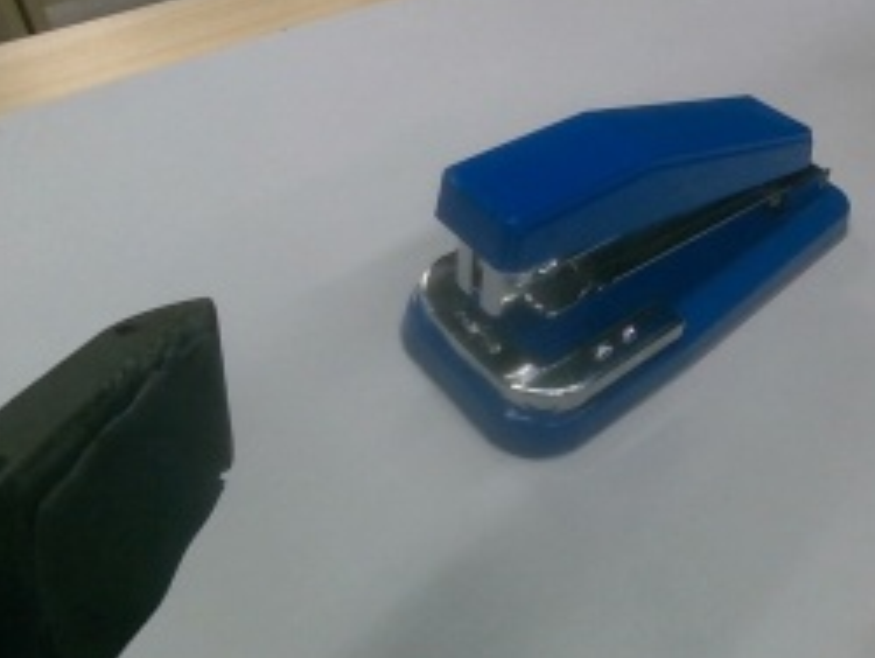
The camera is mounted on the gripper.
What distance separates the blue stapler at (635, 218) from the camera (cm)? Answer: The blue stapler at (635, 218) has a depth from the camera of 16.7 centimetres.
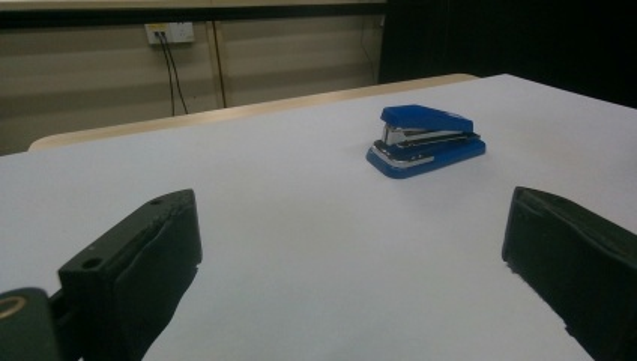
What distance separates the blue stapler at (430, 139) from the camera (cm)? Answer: The blue stapler at (430, 139) has a depth from the camera of 33.8 centimetres.
